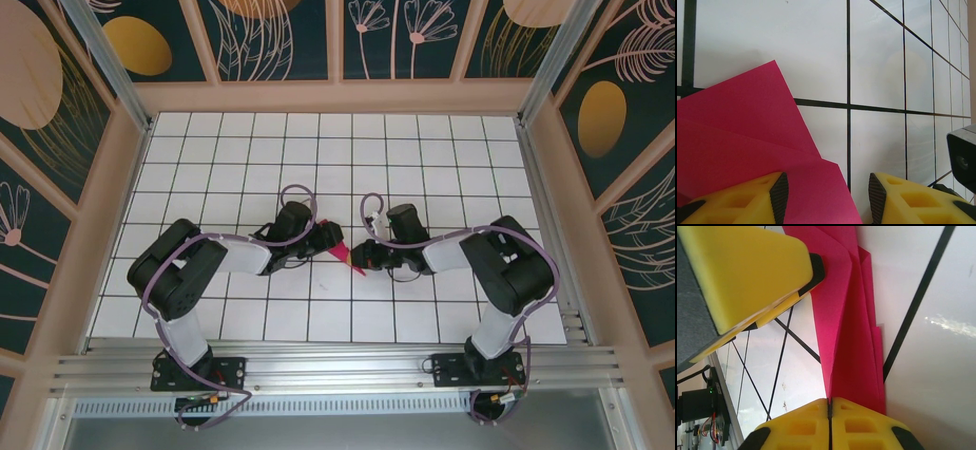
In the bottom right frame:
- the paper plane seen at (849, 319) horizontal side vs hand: right
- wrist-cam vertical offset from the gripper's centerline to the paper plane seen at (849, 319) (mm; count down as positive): -38
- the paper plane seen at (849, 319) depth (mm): 100
